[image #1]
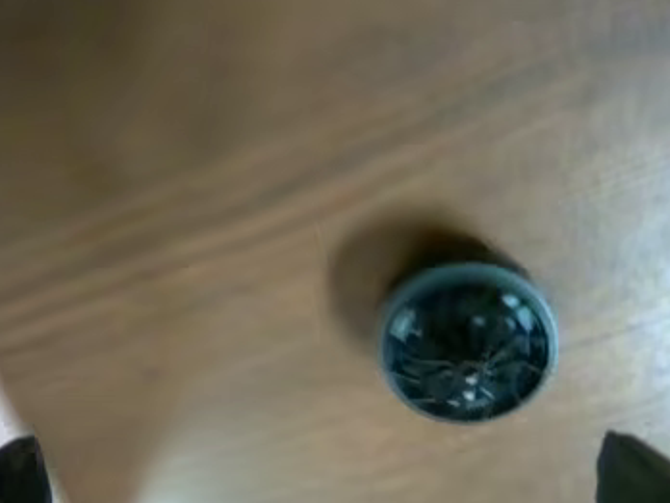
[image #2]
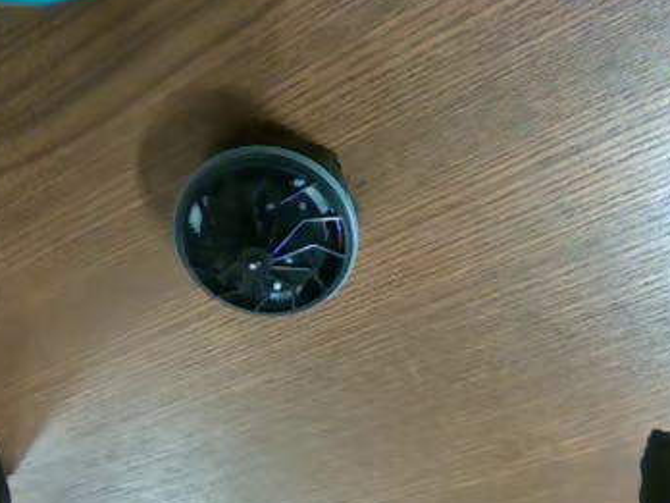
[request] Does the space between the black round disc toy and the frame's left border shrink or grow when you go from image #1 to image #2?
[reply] Shrink.
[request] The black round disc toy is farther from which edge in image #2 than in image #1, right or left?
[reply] Right.
